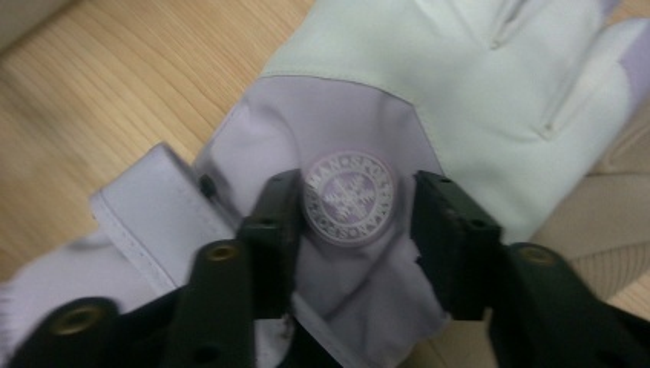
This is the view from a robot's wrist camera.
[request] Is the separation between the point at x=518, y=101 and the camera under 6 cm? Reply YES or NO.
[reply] NO
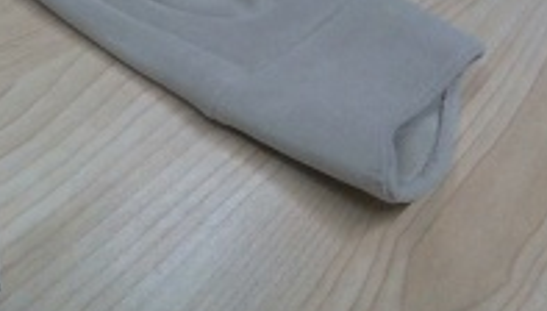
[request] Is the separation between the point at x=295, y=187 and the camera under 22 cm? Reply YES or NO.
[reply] YES
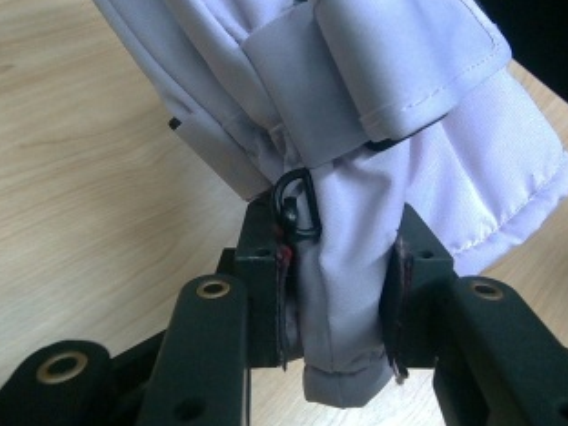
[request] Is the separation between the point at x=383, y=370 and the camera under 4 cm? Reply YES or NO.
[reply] NO
